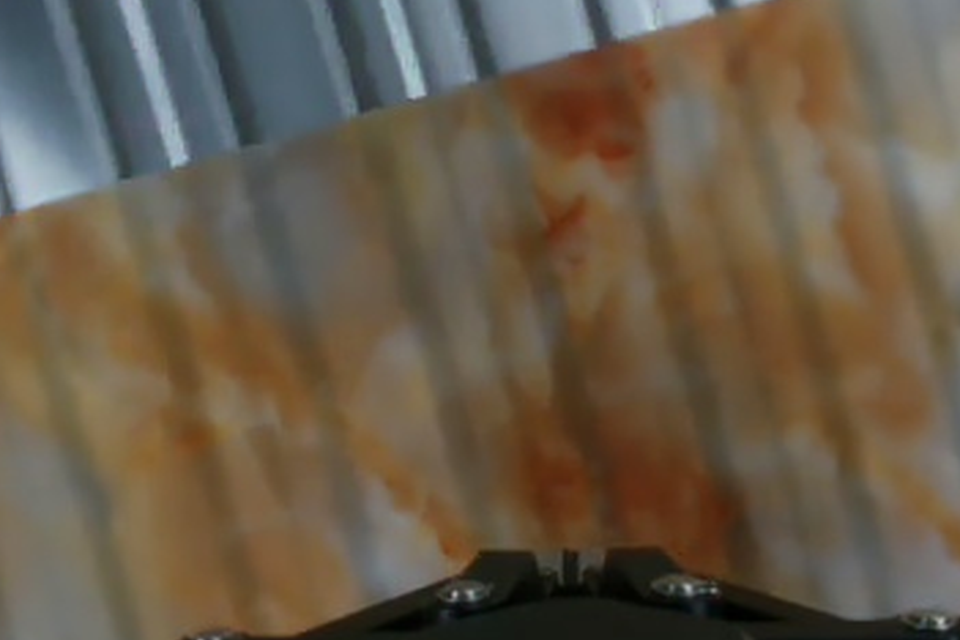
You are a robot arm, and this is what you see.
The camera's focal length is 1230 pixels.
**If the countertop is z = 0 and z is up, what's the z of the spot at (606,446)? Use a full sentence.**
Measured up from the countertop, the spot at (606,446) is at 0.0 inches.

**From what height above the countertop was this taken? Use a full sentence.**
The lens's height over the countertop is 15.6 inches.

